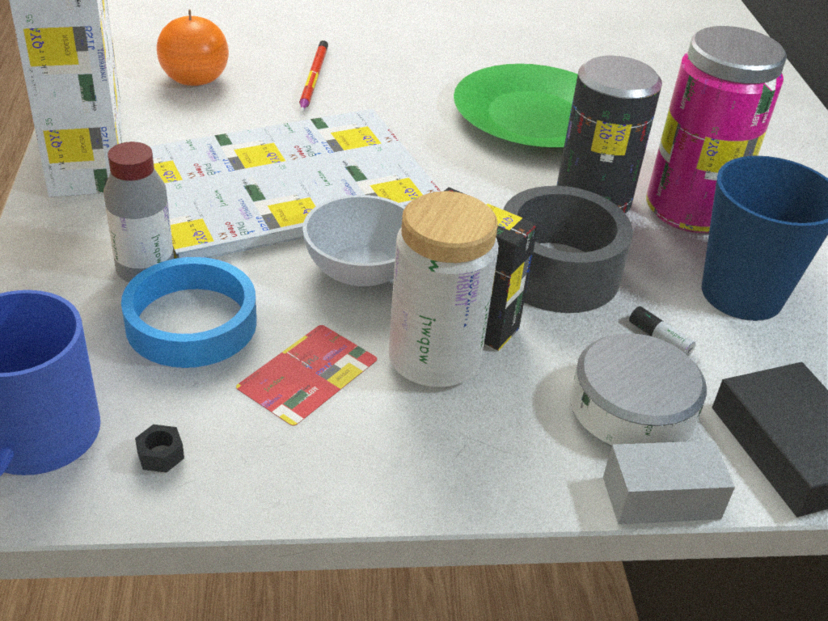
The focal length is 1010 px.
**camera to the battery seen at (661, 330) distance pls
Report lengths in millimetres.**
About 725mm from the camera.

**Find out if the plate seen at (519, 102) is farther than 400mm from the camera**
Yep.

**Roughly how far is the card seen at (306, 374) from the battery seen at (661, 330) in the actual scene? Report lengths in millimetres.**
About 256mm.

